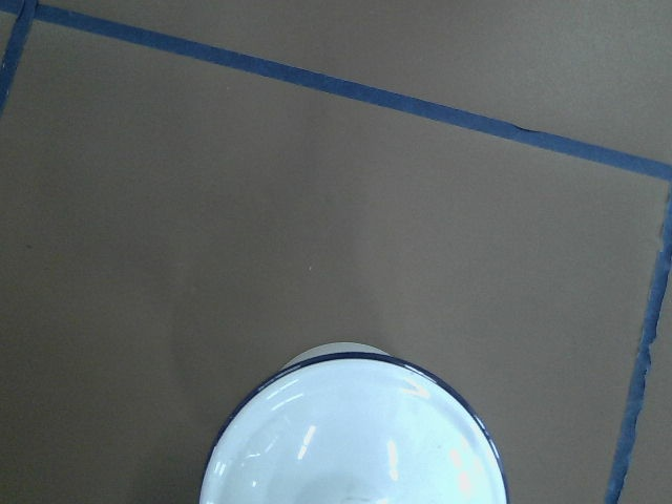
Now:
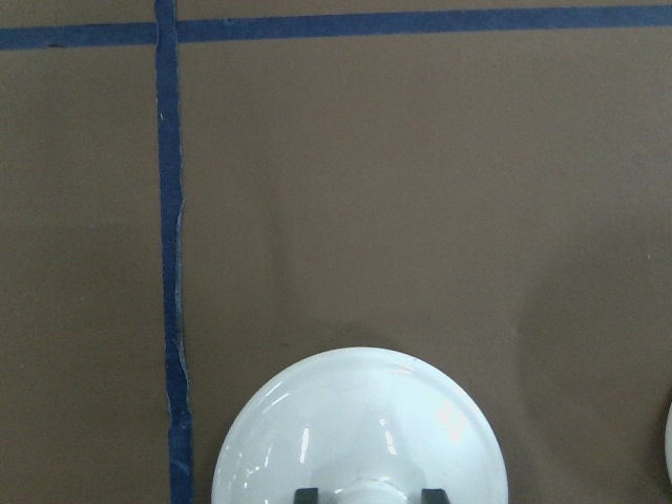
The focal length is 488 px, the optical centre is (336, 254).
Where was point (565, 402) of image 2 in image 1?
[211, 350]
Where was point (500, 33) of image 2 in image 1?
[260, 76]
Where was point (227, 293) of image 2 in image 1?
[3, 198]
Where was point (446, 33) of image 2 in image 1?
[221, 65]
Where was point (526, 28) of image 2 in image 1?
[280, 79]
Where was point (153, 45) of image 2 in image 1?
[16, 15]
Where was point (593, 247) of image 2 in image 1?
[272, 248]
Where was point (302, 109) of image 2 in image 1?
[100, 89]
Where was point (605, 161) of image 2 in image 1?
[303, 190]
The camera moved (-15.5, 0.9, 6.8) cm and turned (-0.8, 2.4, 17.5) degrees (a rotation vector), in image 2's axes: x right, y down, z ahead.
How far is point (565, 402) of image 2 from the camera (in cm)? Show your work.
In image 1: (211, 350)
Lens distortion: small
With the camera's turn undone = (211, 350) rotated by (0.8, -2.4, -17.5) degrees = (224, 380)
Disparity in x = 224 - 565 = -341 px
Pixels from centre = 224 - 336 = -112 px
Depth = (focal length * move right - pixels from centre * move ahead) / disparity = (488 * (-15.5) - (-112) * 6.8) / (-341) = (-7564 - (-761.6)) / (-341) = -6802.4 / (-341) = 19.9 cm
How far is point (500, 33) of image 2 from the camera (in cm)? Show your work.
In image 1: (260, 76)
Lens distortion: small
With the camera's turn undone = (260, 76) rotated by (0.8, -2.4, -17.5) degrees = (187, 101)
Disparity in x = 187 - 500 = -313 px
Pixels from centre = 187 - 336 = -149 px
Depth = (focal length * move right - pixels from centre * move ahead) / disparity = (488 * (-15.5) - (-149) * 6.8) / (-313) = (-7564 - (-1013.2)) / (-313) = -6550.8 / (-313) = 20.9 cm
